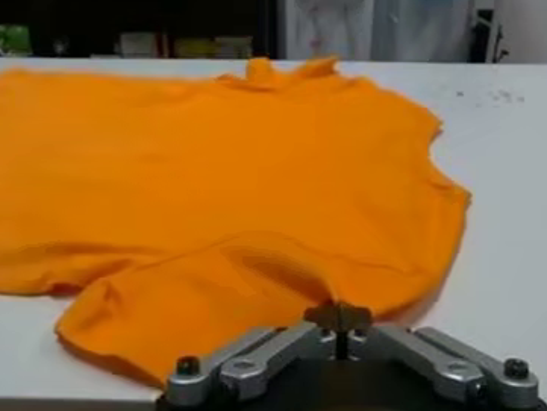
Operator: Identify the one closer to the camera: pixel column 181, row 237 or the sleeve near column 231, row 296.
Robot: The sleeve near column 231, row 296.
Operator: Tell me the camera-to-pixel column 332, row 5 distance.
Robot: 1657 millimeters.
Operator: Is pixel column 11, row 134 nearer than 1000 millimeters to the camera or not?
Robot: Yes.
